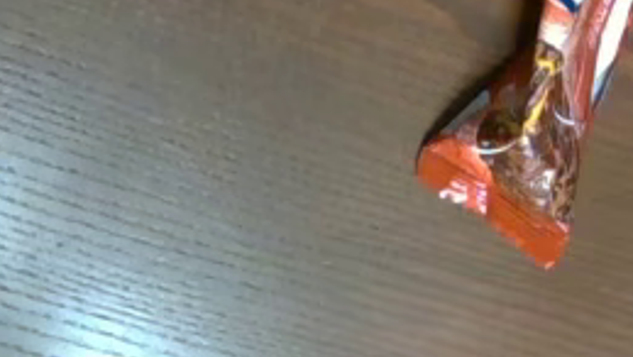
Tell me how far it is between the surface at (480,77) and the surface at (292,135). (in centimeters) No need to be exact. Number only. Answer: 6
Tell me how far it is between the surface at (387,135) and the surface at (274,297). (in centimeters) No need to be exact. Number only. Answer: 6
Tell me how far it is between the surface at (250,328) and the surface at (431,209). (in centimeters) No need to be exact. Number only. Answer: 7
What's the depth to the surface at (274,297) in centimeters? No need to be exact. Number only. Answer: 27
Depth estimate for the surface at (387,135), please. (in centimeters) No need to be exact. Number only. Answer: 25
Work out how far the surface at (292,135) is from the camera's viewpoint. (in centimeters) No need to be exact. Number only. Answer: 25
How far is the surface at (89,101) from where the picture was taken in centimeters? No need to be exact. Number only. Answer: 24
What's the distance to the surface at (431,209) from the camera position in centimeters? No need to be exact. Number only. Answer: 27
